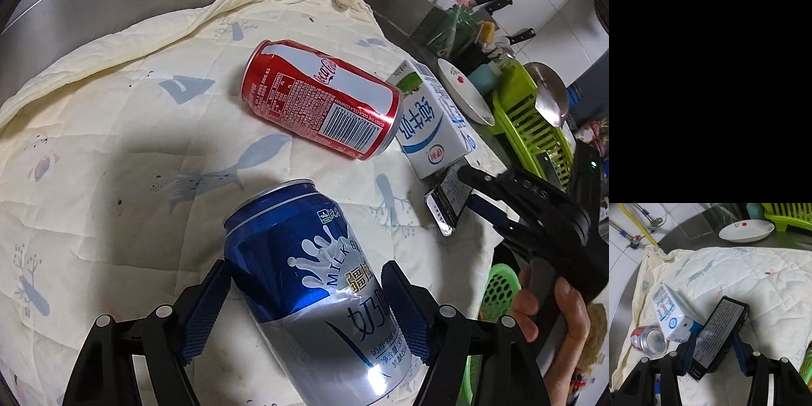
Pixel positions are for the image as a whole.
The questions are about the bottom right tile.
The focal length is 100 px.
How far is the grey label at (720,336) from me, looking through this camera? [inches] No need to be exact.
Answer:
5
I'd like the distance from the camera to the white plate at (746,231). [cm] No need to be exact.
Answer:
26
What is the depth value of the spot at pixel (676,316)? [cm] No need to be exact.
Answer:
12
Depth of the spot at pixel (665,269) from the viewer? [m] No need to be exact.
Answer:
0.37
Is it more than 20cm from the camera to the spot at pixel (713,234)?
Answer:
yes
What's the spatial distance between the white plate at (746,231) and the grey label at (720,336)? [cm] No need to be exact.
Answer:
34
